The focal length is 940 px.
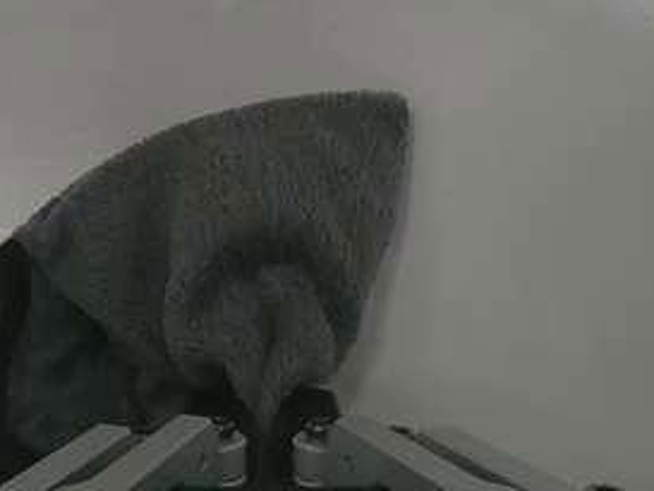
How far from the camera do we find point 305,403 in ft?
0.57

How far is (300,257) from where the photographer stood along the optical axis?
0.600 feet

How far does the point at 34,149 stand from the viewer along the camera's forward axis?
24.9 centimetres

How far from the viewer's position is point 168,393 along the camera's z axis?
184 mm

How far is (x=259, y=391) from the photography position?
6.74 inches

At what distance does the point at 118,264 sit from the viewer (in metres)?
0.18

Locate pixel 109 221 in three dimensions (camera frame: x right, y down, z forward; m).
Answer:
(-0.044, -0.005, 0.184)

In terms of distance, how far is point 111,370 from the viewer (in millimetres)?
191

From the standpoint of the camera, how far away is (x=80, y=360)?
190 millimetres

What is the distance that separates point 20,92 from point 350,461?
0.14 m

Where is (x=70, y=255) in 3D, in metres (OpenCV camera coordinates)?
(-0.052, 0.002, 0.183)

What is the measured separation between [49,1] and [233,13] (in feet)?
0.15

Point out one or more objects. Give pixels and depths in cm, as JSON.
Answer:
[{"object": "towel", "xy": [200, 271], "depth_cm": 17.7}]
